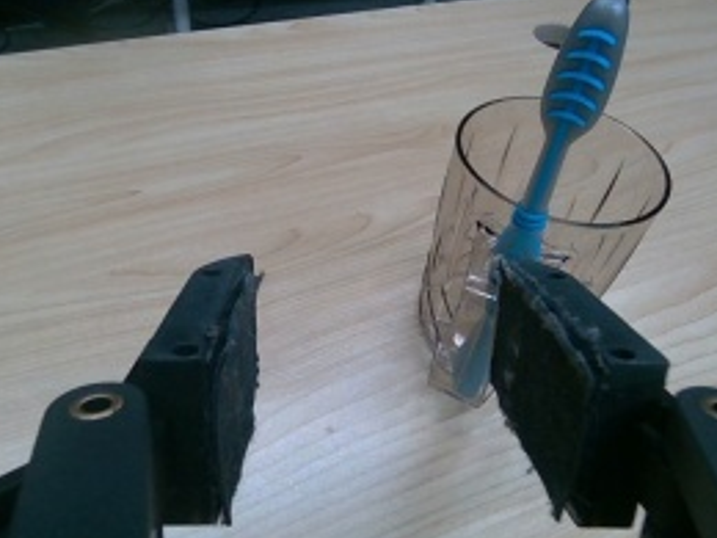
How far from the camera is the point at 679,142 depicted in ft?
1.39

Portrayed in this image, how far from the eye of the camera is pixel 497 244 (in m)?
0.18

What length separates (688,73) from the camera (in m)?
0.50

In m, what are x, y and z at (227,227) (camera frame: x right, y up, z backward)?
(-0.071, 0.022, -0.319)

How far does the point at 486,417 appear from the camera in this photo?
260 millimetres

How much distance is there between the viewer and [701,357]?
0.30 meters

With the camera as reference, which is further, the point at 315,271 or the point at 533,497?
the point at 315,271

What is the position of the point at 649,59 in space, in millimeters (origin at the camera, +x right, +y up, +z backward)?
(238, 172, -505)

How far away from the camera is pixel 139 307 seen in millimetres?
277

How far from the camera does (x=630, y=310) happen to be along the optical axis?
12.33 inches

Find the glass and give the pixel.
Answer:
(563, 216)

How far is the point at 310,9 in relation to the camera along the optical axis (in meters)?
1.88

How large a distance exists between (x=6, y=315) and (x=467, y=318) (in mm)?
207

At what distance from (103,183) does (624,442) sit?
1.042ft

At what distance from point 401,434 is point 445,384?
29 millimetres

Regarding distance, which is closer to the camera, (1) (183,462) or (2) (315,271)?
(1) (183,462)

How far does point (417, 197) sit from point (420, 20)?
0.23m

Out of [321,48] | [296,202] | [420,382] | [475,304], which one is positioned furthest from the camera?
[321,48]
